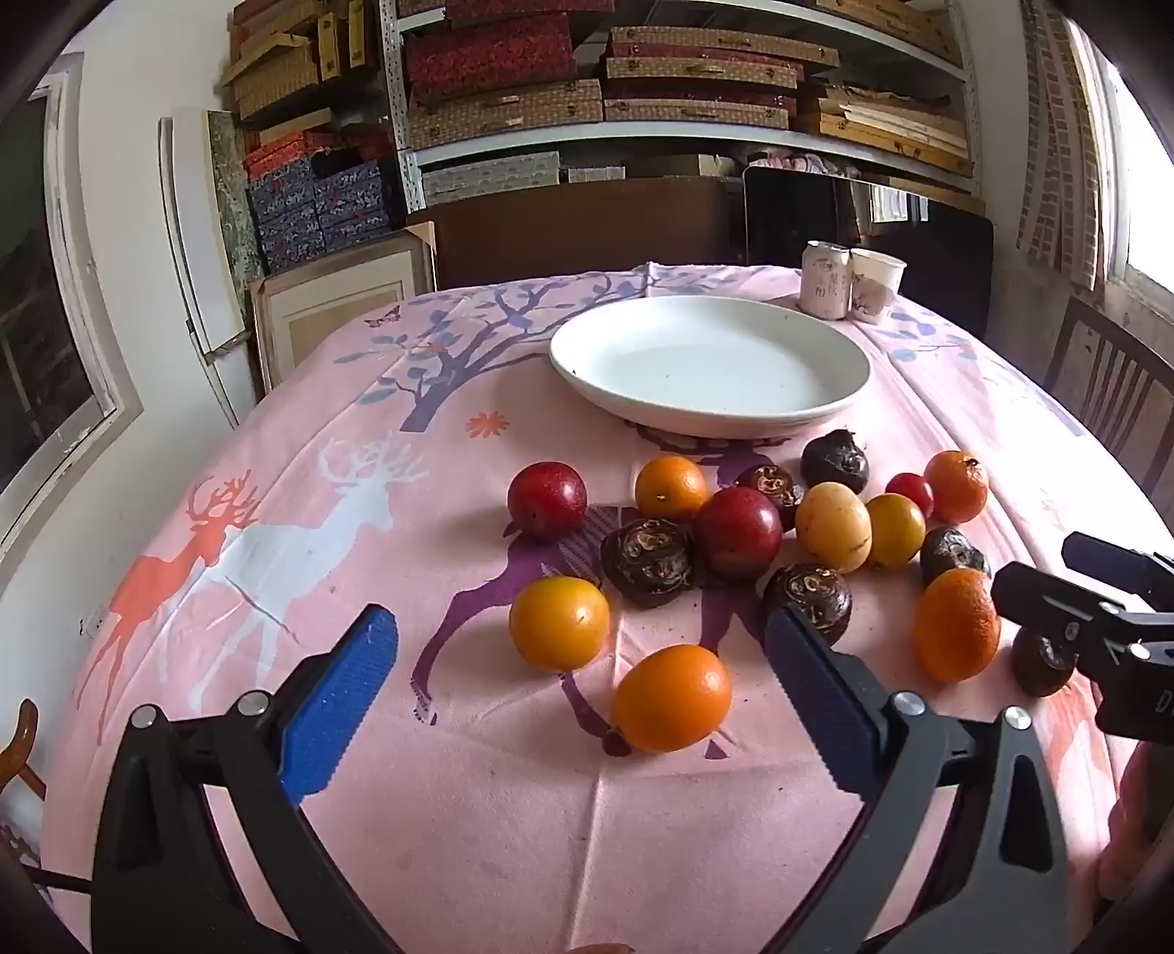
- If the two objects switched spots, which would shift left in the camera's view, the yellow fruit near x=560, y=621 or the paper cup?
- the paper cup
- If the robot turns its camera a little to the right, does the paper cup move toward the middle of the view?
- yes
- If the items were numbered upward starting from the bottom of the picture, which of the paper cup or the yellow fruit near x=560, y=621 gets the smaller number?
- the yellow fruit
